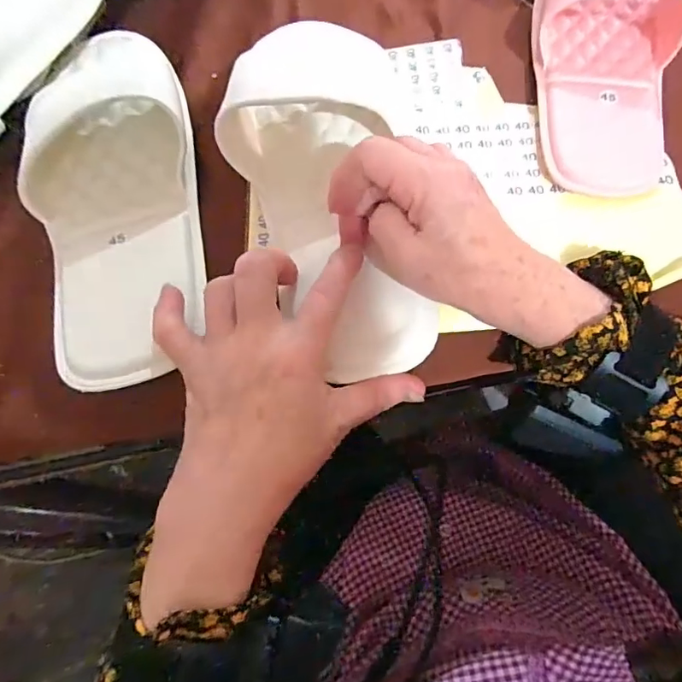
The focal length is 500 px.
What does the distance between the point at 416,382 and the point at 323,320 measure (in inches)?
2.49

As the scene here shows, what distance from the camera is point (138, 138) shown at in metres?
0.37

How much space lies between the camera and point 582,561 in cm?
39.6

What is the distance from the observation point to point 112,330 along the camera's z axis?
0.31m

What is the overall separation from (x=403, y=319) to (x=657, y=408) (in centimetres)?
14.0

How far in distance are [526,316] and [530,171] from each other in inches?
5.04

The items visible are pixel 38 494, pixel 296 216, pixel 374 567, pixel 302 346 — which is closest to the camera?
pixel 302 346

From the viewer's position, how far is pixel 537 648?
28.7 cm

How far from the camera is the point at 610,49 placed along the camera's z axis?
0.33 metres

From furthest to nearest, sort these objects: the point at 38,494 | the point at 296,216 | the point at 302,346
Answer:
the point at 38,494 > the point at 296,216 > the point at 302,346

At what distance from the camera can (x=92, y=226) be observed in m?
0.34

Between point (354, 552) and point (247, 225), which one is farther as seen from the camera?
point (354, 552)

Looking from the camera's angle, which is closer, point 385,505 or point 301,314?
point 301,314

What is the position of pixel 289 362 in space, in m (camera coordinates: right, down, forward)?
(-0.024, 0.010, 0.251)

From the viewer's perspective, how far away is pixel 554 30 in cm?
34.5

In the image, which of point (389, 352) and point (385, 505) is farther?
point (385, 505)

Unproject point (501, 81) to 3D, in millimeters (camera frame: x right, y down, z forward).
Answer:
(119, -192, 350)

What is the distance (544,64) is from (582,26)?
53 millimetres

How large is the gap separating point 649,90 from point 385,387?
27.6cm

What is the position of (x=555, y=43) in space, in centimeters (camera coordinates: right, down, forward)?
(15.8, -21.8, 34.1)

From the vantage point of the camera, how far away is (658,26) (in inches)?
13.31

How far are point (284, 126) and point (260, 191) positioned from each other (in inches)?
2.08

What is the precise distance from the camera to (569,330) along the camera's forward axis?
23.6cm
